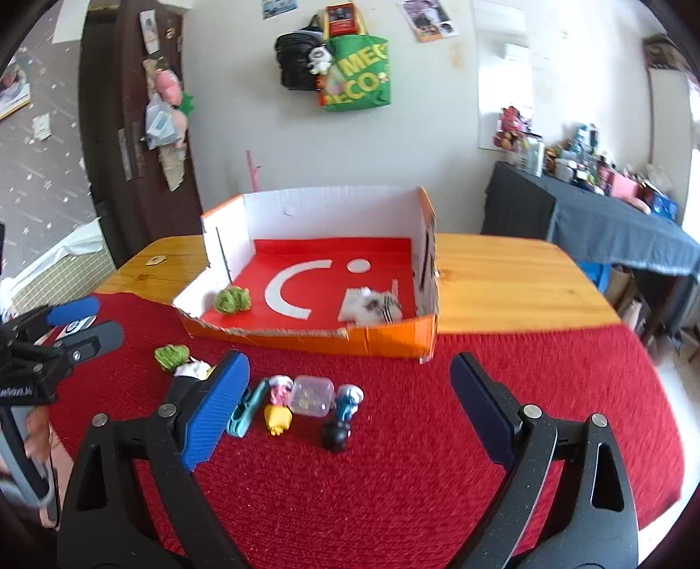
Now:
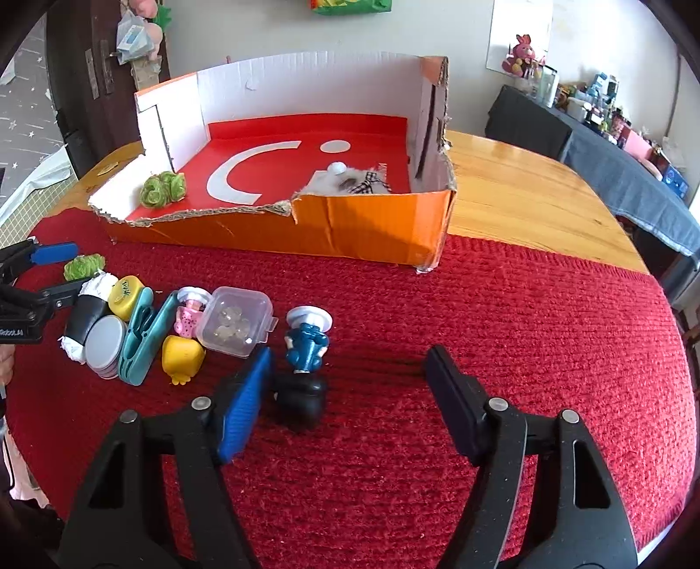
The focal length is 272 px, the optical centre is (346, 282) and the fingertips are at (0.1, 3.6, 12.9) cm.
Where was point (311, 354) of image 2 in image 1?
[346, 410]
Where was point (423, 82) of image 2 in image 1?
[420, 210]
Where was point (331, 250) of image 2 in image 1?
[366, 352]
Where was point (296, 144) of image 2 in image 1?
[328, 263]
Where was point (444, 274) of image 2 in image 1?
[437, 361]
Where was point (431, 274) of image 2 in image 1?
[428, 363]
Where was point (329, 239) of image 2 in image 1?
[365, 347]
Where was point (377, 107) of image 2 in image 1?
[388, 230]
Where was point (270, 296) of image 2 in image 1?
[332, 381]
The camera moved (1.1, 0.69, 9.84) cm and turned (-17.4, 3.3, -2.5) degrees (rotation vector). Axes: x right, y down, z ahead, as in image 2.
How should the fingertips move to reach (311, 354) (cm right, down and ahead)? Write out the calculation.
In image 1: (346, 410)
Lens distortion: too large to triangulate
Depth by eye: about 10.9 cm
Right of the camera = (x - centre x) * depth / focal length = (311 - 346) * 10.9 / 272 = -1.4 cm
Down from the camera = (y - centre y) * depth / focal length = (354 - 282) * 10.9 / 272 = 2.9 cm
From the fingertips = (right, down, depth) - fingertips = (-1.4, 2.9, 10.9) - (0.1, 3.6, 12.9) = (-1.5, -0.7, -2.0) cm
Between the fingers? maybe
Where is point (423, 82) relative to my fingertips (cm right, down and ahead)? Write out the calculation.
In image 1: (420, 210)
Lens distortion: too large to triangulate
Depth by eye: about 20.6 cm
Right of the camera: about 7.6 cm
Down from the camera: about -19.7 cm
From the fingertips = (right, down, depth) - fingertips = (7.6, -19.7, 20.6) - (0.1, 3.6, 12.9) = (7.5, -23.3, 7.7) cm
Between the fingers? no
